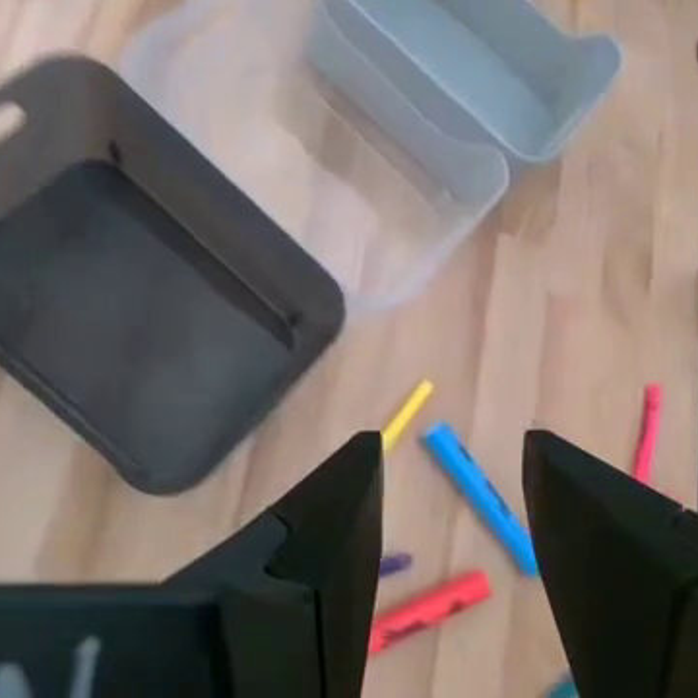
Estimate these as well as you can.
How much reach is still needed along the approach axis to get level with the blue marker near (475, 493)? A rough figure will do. The blue marker near (475, 493) is 25 centimeters ahead.
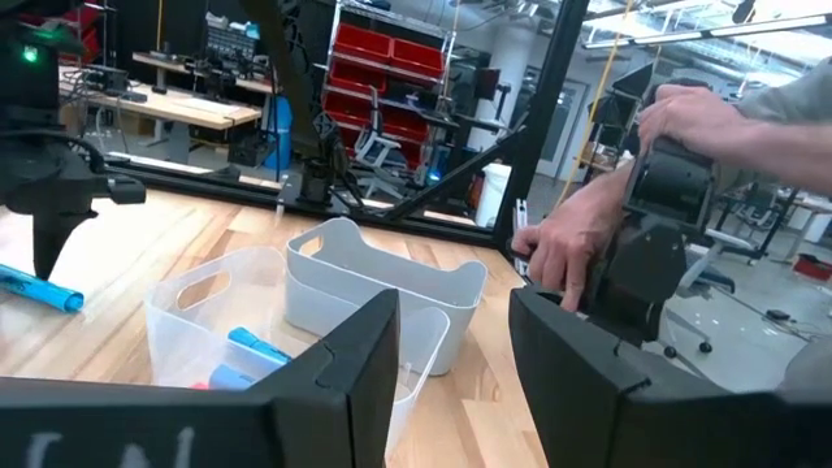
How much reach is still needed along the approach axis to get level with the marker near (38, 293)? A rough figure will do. The marker near (38, 293) is 22 centimeters ahead.
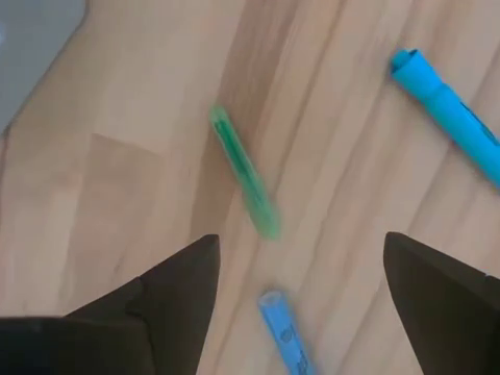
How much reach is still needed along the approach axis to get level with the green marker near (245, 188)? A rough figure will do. The green marker near (245, 188) is 10 centimeters ahead.
